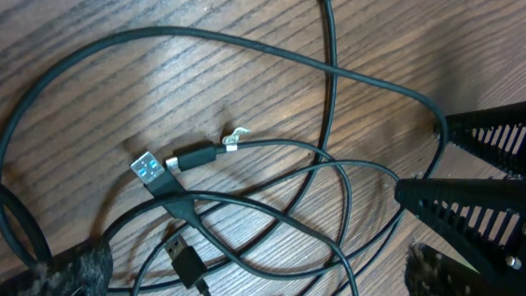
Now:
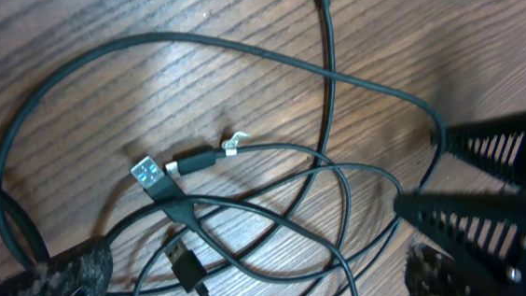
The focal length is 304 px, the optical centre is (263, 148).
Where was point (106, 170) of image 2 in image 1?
[106, 165]
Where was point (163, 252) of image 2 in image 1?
[163, 248]
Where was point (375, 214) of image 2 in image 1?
[375, 211]
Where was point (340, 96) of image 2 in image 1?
[342, 92]
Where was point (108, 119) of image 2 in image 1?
[108, 113]
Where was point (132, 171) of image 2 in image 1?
[132, 166]
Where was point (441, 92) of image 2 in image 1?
[443, 89]
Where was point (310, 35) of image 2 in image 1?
[311, 30]
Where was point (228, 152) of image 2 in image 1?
[229, 148]
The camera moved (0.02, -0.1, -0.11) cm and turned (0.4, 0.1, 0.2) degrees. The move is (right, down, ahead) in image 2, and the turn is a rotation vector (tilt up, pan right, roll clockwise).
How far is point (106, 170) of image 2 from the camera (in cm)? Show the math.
Match in image 1: (106, 165)
Lens distortion: small
Without the rotation = (106, 165) rotated by (-0.4, -0.1, -0.2) degrees = (105, 168)
Shift in y = 168 - 170 = -2 px, too small to triangulate
Depth by eye ≈ 15.3 cm
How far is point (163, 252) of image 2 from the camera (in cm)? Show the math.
Match in image 1: (163, 248)
Lens distortion: small
Without the rotation = (163, 248) rotated by (-0.4, -0.1, -0.2) degrees = (163, 251)
Shift in y = 251 - 252 = -1 px, too small to triangulate
Depth by eye ≈ 17.8 cm
